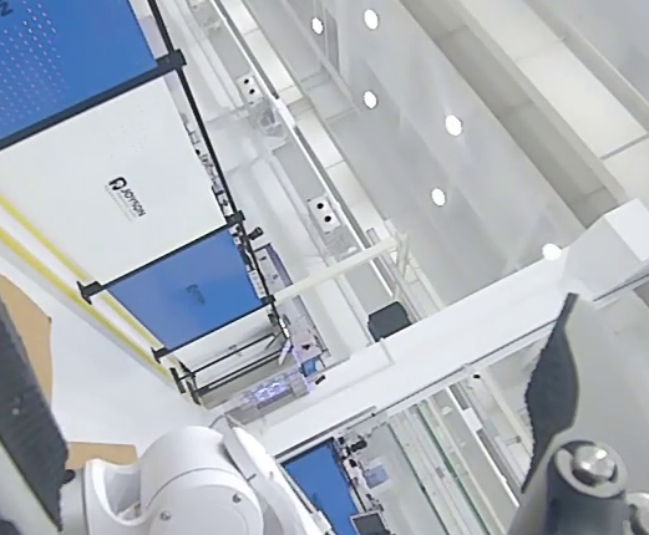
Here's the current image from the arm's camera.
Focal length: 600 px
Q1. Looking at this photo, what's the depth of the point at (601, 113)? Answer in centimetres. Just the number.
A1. 531

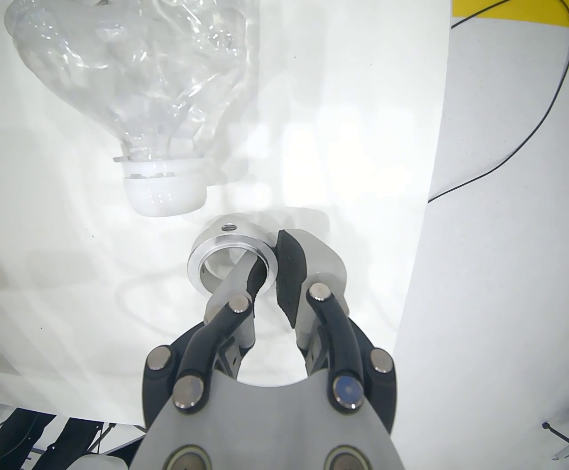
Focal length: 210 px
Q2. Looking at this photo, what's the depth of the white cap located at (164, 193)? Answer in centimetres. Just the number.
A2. 7

